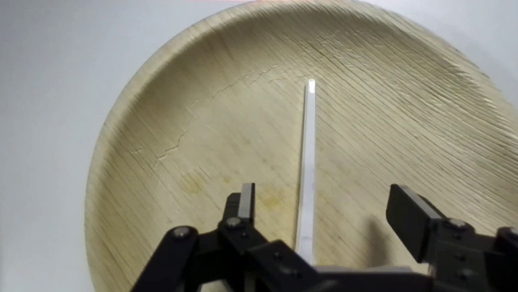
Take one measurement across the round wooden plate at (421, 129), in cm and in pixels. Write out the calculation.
Actual size ≈ 22.9 cm
Edge pixels: (89, 175), (511, 106)
Size in the image = √((511 − 89)² + (175 − 106)²) = 428 px
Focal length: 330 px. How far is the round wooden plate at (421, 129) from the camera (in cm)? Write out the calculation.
Depth = focal length × actual size / size in the image = 330 × 22.9 / 428 = 17.7 cm
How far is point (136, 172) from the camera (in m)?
0.183
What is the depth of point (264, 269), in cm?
9.3
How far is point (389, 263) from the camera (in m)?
0.188
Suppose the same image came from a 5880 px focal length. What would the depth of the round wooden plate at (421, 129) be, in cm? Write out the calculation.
Depth = focal length × actual size / size in the image = 5880 × 22.9 / 428 = 314.6 cm
